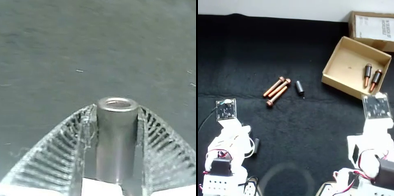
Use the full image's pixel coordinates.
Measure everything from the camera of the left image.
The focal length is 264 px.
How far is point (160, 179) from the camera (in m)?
0.086
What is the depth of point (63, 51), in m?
0.251
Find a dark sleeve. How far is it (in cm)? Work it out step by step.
Position in the image: (116, 138)
Opposite edges: (112, 182), (119, 98)
Size in pixels = √((119 - 112)² + (182 - 98)²) = 84 px
True size ≈ 4.1 cm
Depth = focal length · true size / size in pixels = 264 · 4.1 / 84 = 12.9 cm
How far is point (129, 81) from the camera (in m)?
0.257
